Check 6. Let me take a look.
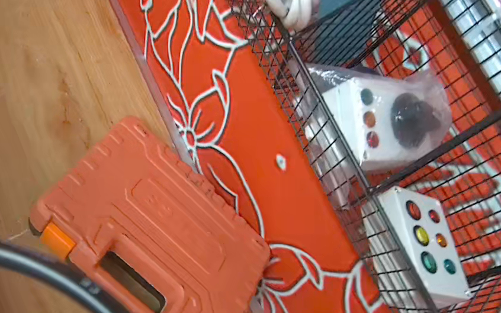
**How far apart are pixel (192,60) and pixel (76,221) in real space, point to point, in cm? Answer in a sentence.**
It's about 32.1 cm.

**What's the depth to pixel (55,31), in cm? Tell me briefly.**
Roughly 48.6 cm.

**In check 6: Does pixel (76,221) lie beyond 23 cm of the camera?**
yep

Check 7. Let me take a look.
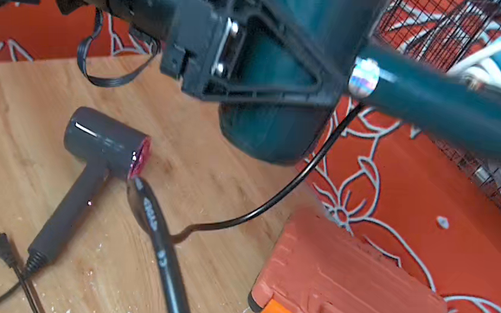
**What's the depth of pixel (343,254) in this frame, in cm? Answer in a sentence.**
Its depth is about 56.9 cm.

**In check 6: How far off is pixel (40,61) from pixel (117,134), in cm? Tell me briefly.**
Close to 12.3 cm.

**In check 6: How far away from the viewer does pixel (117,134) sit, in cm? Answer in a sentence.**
It's roughly 44.7 cm from the lens.

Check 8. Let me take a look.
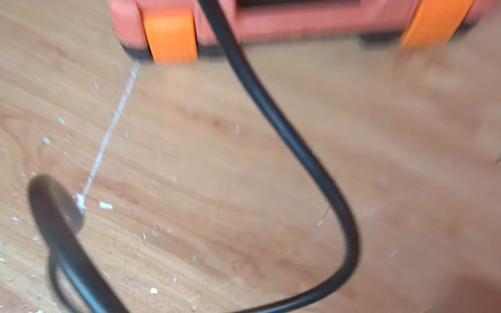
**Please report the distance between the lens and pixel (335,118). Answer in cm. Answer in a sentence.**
It's 31.0 cm away.

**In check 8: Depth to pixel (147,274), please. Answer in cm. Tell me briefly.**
25.8 cm.

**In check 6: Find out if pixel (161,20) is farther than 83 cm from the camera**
nope

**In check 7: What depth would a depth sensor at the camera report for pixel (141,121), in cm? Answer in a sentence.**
The depth is 67.0 cm.

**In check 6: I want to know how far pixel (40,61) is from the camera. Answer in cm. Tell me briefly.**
Looks like 46.0 cm.

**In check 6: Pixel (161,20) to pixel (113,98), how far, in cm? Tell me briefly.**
About 17.2 cm apart.

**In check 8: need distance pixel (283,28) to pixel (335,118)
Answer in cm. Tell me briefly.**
Roughly 7.0 cm.

